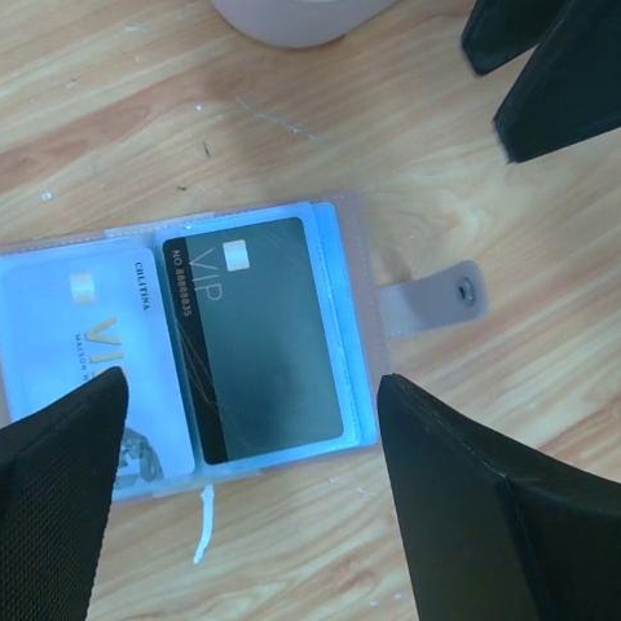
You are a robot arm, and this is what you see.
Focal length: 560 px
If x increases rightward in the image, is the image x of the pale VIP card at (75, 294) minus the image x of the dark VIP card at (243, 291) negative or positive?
negative
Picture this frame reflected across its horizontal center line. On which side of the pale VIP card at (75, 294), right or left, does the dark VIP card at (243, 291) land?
right
